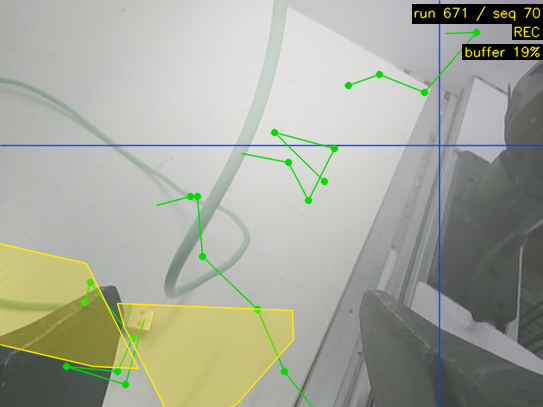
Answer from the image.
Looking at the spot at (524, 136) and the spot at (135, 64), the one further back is the spot at (135, 64).
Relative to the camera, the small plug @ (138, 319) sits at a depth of 26.3 centimetres.
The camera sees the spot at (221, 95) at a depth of 43.8 centimetres.
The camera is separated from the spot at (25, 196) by 29.4 centimetres.
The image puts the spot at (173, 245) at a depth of 30.8 centimetres.
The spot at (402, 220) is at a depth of 42.0 centimetres.
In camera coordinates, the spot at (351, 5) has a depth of 65.0 centimetres.
